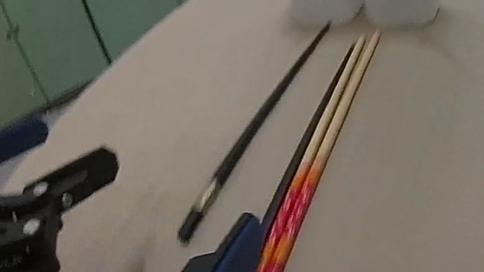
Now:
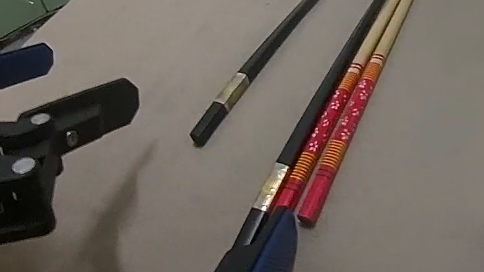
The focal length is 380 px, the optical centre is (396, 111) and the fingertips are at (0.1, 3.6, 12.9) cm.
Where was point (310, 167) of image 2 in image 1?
[267, 260]
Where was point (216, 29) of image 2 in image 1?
[193, 138]
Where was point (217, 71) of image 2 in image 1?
[195, 178]
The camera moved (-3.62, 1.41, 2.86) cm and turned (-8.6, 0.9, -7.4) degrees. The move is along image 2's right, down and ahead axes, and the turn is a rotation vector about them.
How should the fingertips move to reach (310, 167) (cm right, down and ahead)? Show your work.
Match in image 1: (267, 260)
Lens distortion: too large to triangulate
Depth by eye ~ 13.3 cm
Right of the camera = (x - centre x) * depth / focal length = (310 - 396) * 13.3 / 380 = -3.0 cm
Down from the camera = (y - centre y) * depth / focal length = (167 - 111) * 13.3 / 380 = 2.0 cm
From the fingertips = (right, down, depth) - fingertips = (-3.0, 2.0, 13.3) - (0.1, 3.6, 12.9) = (-3.1, -1.6, 0.4) cm
Is that point where the fingertips would close? maybe
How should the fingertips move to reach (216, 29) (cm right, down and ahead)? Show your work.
Match in image 1: (193, 138)
Lens distortion: too large to triangulate
Depth by eye ~ 20.2 cm
Right of the camera ~ -10.5 cm
Down from the camera ~ -4.8 cm
From the fingertips = (right, down, depth) - fingertips = (-10.5, -4.8, 20.2) - (0.1, 3.6, 12.9) = (-10.6, -8.4, 7.3) cm
Is that point where the fingertips would close? no
